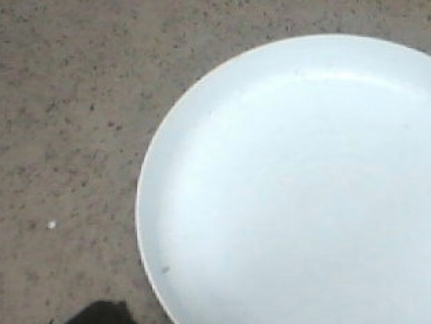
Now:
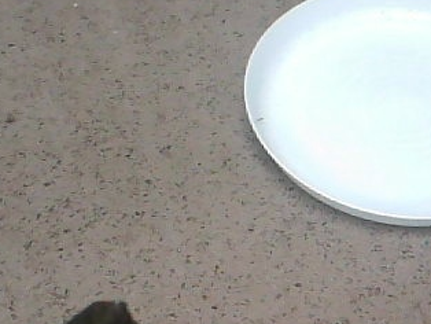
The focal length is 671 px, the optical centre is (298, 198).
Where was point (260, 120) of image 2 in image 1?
[164, 272]
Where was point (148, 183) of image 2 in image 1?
out of view
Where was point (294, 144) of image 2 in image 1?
[216, 295]
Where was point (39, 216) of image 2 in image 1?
out of view
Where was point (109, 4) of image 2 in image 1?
out of view
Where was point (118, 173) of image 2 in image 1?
out of view
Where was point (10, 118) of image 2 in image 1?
out of view
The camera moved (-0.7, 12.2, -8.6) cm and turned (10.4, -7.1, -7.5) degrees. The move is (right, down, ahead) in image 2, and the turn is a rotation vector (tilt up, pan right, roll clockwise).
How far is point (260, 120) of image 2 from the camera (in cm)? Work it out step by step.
Match in image 1: (164, 272)
Lens distortion: small
Corrected for the turn = (164, 272) rotated by (-10.4, 7.1, 7.5) degrees = (229, 383)
Shift in y = 383 - 120 = 263 px
Pixels from centre = 383 - 198 = 185 px
Depth = (focal length * move down - pixels from centre * move ahead) / shift = (671 * 12.2 - 185 * (-8.6)) / 263 = (8186.2 - (-1591)) / 263 = 9777.2 / 263 = 37.2 cm
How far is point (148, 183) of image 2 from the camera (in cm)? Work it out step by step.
Match in image 1: out of view, so can't triangulate
Depth ≈ 36.0 cm
